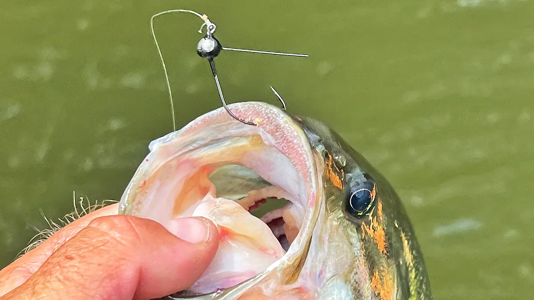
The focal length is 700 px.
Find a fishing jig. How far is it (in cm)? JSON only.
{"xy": [210, 54], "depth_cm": 20.4}
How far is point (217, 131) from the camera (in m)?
0.190
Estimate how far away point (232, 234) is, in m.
0.200
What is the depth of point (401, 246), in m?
0.202
